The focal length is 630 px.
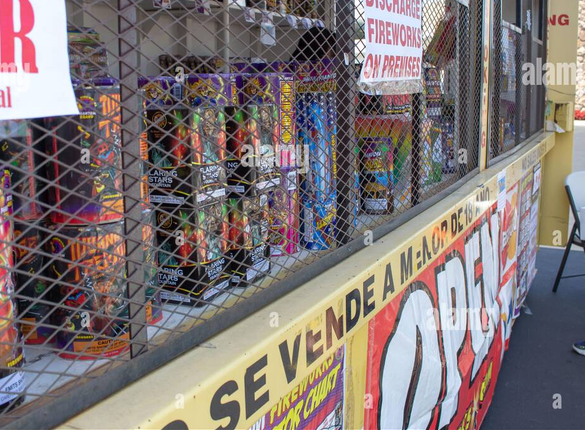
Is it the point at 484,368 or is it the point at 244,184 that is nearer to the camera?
the point at 244,184

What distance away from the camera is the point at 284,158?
2.16 metres

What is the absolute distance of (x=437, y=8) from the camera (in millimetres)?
3587

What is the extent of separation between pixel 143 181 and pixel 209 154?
1.31ft

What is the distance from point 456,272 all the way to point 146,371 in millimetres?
2296

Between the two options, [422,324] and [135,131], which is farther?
[422,324]

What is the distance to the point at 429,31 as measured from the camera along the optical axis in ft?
11.8

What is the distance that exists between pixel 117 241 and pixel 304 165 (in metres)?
1.05

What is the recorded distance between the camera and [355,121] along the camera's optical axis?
2291 mm

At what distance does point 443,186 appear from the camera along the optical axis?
3.60 m

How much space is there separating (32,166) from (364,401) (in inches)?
55.2

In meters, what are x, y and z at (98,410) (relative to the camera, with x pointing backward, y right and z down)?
(-1.15, -0.36, 0.36)

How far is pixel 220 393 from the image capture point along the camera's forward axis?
132 centimetres

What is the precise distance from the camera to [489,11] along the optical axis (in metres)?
4.33

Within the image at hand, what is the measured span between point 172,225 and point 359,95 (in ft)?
3.83

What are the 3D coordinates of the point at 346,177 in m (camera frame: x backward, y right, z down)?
(-2.29, 0.20, -0.14)

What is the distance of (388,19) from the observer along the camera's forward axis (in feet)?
7.89

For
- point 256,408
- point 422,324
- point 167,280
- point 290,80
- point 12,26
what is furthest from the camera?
point 422,324

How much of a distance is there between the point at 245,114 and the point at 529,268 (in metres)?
5.16

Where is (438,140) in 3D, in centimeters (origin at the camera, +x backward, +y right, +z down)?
(-370, 86, -44)

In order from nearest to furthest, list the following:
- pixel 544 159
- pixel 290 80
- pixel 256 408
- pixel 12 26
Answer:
pixel 12 26
pixel 256 408
pixel 290 80
pixel 544 159

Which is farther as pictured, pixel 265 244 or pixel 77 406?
pixel 265 244

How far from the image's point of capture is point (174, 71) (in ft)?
6.50
